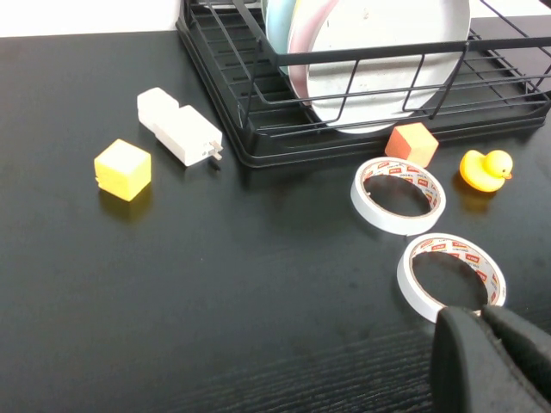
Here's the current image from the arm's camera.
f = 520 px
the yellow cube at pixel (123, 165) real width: 6 centimeters
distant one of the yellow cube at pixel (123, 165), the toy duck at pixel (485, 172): the toy duck
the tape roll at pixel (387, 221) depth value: 51 centimeters
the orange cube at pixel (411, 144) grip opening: 5 centimeters
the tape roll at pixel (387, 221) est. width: 9 centimeters
